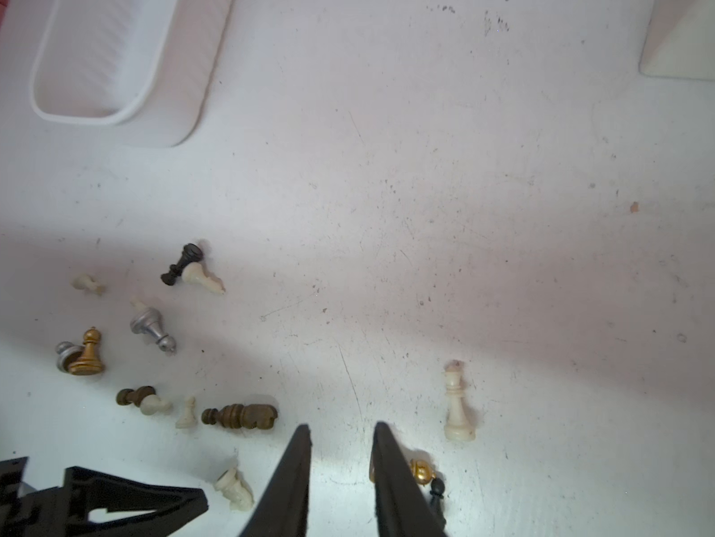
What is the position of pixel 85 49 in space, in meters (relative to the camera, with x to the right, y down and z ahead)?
(-0.305, -0.228, 0.319)

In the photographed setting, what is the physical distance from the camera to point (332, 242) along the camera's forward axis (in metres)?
0.25

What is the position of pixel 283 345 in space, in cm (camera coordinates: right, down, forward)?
(-6.2, 5.9, 24.5)

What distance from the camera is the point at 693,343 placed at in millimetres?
186

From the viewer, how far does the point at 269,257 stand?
0.26 meters

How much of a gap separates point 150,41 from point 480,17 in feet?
1.19

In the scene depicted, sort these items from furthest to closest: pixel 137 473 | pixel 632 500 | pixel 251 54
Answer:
1. pixel 251 54
2. pixel 137 473
3. pixel 632 500

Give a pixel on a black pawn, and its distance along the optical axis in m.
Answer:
[437, 487], 0.199 m

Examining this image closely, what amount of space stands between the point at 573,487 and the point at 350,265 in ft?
0.64

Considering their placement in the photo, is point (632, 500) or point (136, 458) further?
point (136, 458)

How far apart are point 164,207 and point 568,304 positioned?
35.8cm

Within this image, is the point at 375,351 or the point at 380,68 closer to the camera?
the point at 375,351

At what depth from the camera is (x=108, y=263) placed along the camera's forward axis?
0.994ft

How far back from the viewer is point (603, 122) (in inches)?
8.51

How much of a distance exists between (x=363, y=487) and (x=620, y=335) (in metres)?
0.19

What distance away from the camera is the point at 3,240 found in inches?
13.74

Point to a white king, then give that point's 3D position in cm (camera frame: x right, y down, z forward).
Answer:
(456, 404), at (6.5, 8.3, 20.1)

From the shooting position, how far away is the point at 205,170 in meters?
0.29

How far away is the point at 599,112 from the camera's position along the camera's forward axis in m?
0.22
